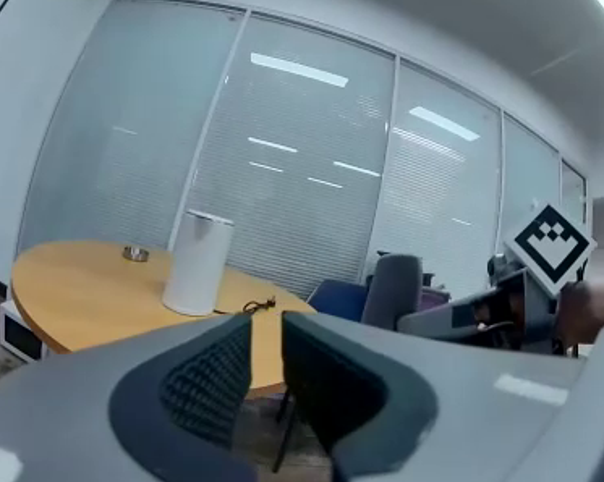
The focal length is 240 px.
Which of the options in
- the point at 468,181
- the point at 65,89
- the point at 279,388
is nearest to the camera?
the point at 279,388

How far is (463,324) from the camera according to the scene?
7.78 inches

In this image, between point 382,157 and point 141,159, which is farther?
point 382,157

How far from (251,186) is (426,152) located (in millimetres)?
1197

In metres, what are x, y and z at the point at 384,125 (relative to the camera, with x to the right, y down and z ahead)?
(0.552, -0.735, 1.440)

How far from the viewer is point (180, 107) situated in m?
1.18

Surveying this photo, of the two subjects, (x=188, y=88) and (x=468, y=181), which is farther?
(x=468, y=181)

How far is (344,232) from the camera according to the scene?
1437 mm

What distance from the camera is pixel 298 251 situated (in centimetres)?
139.1

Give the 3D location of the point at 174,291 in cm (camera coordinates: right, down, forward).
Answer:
(-31.8, 13.8, 57.3)

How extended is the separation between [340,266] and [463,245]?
97.1cm

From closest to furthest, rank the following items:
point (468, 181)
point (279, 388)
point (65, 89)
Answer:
point (279, 388) < point (65, 89) < point (468, 181)

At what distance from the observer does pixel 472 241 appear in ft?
5.45

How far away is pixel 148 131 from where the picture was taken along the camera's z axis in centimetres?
115.4

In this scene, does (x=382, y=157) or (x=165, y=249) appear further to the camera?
(x=382, y=157)

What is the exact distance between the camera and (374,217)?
1.47 meters

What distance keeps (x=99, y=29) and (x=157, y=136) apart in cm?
106.7

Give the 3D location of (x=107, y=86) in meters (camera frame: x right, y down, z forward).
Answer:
(-1.223, -0.934, 1.058)

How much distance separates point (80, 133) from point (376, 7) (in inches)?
93.60

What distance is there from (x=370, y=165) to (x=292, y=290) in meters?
0.88

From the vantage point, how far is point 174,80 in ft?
3.78

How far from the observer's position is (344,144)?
1.40m

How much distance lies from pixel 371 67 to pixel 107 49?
1.85 m
